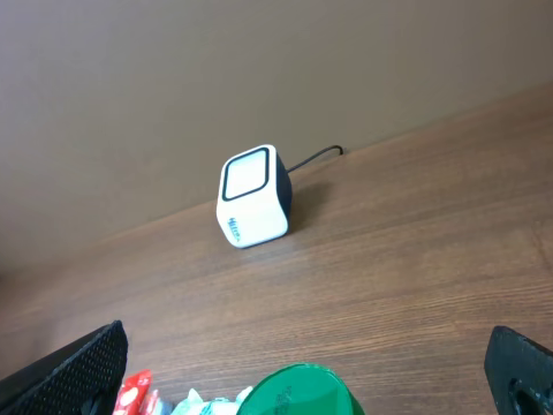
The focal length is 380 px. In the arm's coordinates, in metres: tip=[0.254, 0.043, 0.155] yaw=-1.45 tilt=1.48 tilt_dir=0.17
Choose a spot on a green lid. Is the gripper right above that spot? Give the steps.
Green lid: pixel (303, 391)
Where the gripper would land: below the picture
Error right in the picture ≈ -0.040 m
Error up in the picture ≈ 0.050 m
Picture right, in the arm's axes = (cos(yaw), sin(yaw)) = (cos(-1.45), sin(-1.45)) = (0.121, -0.993)
Picture up, in the arm's axes = (-sin(yaw), cos(yaw)) = (0.993, 0.121)
Move = error right * picture right + error up * picture up = -0.040 * (0.121, -0.993) + 0.050 * (0.993, 0.121) = (0.045, 0.046) m
Goal = tip + move = (0.254, 0.043) + (0.045, 0.046) = (0.299, 0.089) m
Length of the move = sqrt(0.045^2 + 0.046^2) = 0.064 m
Lined up (within 0.02 m)? 0.064 >= 0.02, so no
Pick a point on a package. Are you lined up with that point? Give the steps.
Package: pixel (134, 387)
Where the gripper would land: below the picture
Error right in the picture ≈ -0.213 m
Error up in the picture ≈ 0.122 m
Picture right, in the arm's axes = (cos(yaw), sin(yaw)) = (cos(-1.45), sin(-1.45)) = (0.121, -0.993)
Picture up, in the arm's axes = (-sin(yaw), cos(yaw)) = (0.993, 0.121)
Move = error right * picture right + error up * picture up = -0.213 * (0.121, -0.993) + 0.122 * (0.993, 0.121) = (0.095, 0.226) m
Goal = tip + move = (0.254, 0.043) + (0.095, 0.226) = (0.349, 0.269) m
Length of the move = sqrt(0.095^2 + 0.226^2) = 0.245 m
Lined up (within 0.02 m)? 0.245 >= 0.02, so no
